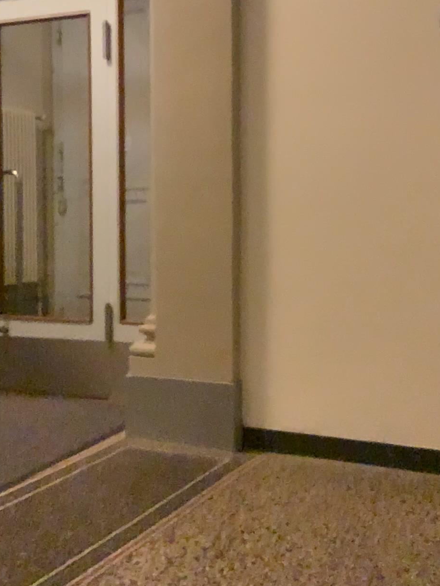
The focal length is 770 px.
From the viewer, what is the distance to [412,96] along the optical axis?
9.51 feet

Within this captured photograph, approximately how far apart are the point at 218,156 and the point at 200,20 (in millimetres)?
586

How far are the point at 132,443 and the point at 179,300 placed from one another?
0.63 meters

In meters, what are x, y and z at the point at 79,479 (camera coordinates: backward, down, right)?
(-2.93, 0.68, -0.51)

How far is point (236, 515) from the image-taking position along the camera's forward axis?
8.45 feet

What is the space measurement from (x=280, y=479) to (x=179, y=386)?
680 millimetres

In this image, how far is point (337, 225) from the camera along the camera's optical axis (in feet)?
10.1

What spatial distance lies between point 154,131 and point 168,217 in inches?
15.1

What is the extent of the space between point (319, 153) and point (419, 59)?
1.76ft

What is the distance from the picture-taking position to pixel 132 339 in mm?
4149

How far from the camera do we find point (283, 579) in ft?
6.99

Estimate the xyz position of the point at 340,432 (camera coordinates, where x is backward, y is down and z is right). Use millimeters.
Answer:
(-3147, 561, 488)

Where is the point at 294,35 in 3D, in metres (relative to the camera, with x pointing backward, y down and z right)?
(-3.09, -1.06, 0.30)

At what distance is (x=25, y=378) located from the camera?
439 cm

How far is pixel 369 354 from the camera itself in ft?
10.1

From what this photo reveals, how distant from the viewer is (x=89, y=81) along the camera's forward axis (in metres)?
4.05

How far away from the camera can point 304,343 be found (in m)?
3.20
